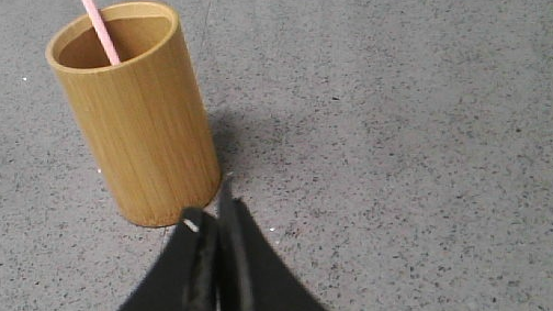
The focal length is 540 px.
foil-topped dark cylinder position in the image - not in frame
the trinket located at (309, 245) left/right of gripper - not in view
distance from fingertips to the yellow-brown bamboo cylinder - 7.8 inches
